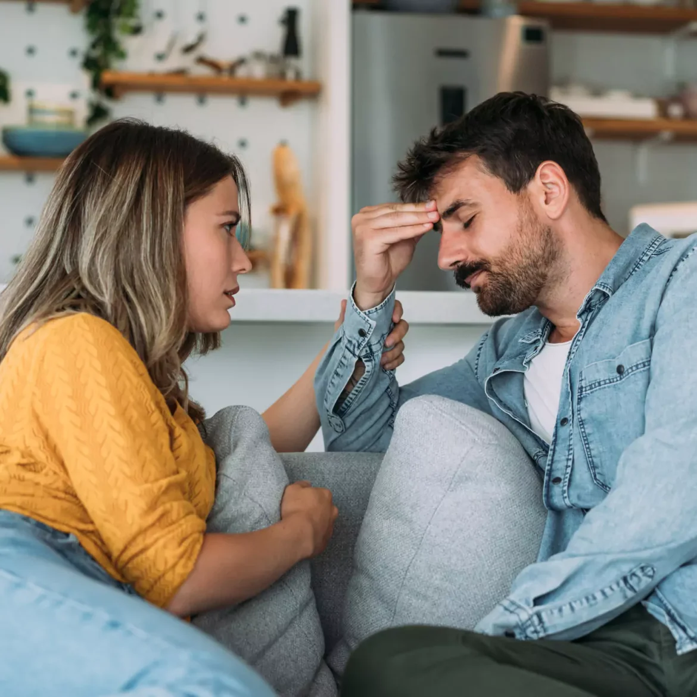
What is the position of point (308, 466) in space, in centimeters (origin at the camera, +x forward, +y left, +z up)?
(148, 6, -19)

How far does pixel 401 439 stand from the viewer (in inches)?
48.4

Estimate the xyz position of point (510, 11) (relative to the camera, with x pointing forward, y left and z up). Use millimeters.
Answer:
(3695, -640, 1331)

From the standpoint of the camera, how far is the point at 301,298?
1.93 m

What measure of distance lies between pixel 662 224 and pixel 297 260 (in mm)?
1329

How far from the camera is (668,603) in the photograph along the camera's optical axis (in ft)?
3.66

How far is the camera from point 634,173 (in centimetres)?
432

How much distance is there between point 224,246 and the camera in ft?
4.27

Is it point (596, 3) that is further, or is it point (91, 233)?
point (596, 3)

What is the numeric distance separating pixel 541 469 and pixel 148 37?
2.86 metres

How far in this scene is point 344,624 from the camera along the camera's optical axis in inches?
51.1

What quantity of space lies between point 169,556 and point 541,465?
72 cm

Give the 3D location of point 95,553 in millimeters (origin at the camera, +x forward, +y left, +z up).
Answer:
(1027, 278, -224)

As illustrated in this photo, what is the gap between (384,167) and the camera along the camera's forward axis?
11.4 feet

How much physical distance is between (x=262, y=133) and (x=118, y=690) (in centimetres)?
339

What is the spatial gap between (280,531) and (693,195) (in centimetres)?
381

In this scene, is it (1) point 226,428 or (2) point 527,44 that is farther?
(2) point 527,44

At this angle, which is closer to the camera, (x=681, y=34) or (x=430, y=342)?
(x=430, y=342)

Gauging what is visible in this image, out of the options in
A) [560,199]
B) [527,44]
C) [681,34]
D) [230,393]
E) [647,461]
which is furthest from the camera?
[681,34]

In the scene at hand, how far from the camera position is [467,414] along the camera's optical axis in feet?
4.07

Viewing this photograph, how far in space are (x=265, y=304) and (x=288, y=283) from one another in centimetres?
156

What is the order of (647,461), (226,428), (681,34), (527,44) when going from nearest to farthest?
1. (647,461)
2. (226,428)
3. (527,44)
4. (681,34)

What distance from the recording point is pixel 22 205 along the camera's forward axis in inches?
148
